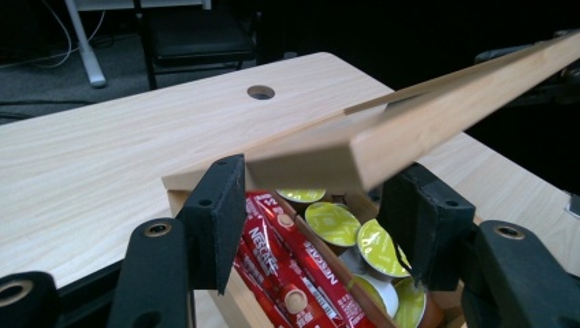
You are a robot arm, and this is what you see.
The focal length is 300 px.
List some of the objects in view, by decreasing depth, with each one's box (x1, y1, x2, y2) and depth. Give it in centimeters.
1. black chair: [133, 0, 256, 90], 111.8 cm
2. green coffee creamer cup: [305, 202, 361, 247], 25.2 cm
3. green coffee creamer cup: [357, 219, 409, 277], 23.7 cm
4. green coffee creamer cup: [353, 275, 399, 317], 23.3 cm
5. green coffee creamer cup: [394, 277, 427, 328], 23.1 cm
6. red coffee stick packet: [246, 191, 375, 328], 22.8 cm
7. red coffee stick packet: [237, 238, 286, 314], 22.4 cm
8. red coffee stick packet: [234, 256, 291, 328], 20.1 cm
9. wooden box: [168, 190, 464, 328], 19.3 cm
10. red coffee stick packet: [242, 202, 346, 328], 19.3 cm

